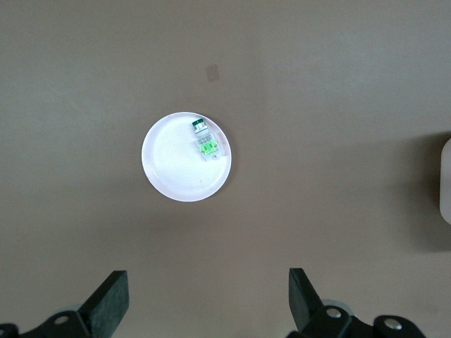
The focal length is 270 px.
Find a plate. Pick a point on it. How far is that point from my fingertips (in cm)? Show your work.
Where the fingertips would meet: pixel (210, 275), depth ≈ 16.4 cm
Plate: pixel (176, 167), depth ≈ 57.7 cm
Forward = object depth - fingertip depth = 57.7 - 16.4 = 41.3 cm
Right of the fingertips ≈ -9.8 cm
Down from the fingertips ≈ -7.2 cm
Distance = √(forward² + right² + down²) = √(41.3² + (-9.8)² + (-7.2)²) = 43.1 cm
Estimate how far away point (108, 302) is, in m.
0.124
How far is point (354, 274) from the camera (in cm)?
60.4
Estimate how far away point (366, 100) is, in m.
0.534
